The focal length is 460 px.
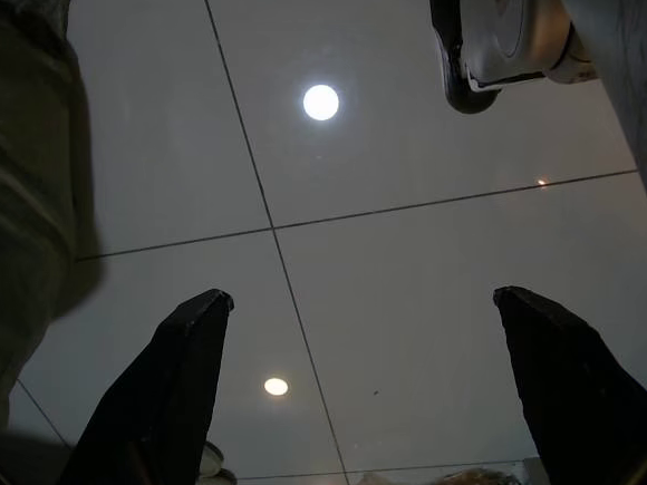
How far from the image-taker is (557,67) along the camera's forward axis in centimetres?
25.5

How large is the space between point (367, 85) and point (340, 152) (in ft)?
0.31

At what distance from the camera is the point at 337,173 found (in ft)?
2.09

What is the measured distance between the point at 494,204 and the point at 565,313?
0.59m

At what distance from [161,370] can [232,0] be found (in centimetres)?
57.0

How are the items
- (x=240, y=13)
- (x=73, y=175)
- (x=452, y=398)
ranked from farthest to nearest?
(x=452, y=398) → (x=73, y=175) → (x=240, y=13)

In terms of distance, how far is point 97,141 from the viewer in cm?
63.9

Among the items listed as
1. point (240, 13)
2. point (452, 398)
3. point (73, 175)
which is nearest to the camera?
point (240, 13)

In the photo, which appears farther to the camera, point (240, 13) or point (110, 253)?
point (110, 253)

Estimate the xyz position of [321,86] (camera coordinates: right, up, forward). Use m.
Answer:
(-0.002, 0.204, 0.585)

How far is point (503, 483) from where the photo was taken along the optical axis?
924mm

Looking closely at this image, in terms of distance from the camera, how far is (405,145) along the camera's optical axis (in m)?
0.61

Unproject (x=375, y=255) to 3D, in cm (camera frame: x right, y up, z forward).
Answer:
(8.0, -2.0, 69.6)

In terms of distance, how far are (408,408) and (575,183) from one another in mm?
502

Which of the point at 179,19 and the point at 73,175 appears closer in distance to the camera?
the point at 179,19

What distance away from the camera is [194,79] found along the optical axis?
59.1cm

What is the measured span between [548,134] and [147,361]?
2.035 ft

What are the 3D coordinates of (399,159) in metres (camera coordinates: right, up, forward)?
(0.105, 0.115, 0.620)

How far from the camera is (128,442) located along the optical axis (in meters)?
0.06

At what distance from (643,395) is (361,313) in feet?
2.26

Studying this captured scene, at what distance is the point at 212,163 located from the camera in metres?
0.64

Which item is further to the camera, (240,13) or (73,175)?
(73,175)

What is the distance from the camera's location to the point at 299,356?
808 millimetres
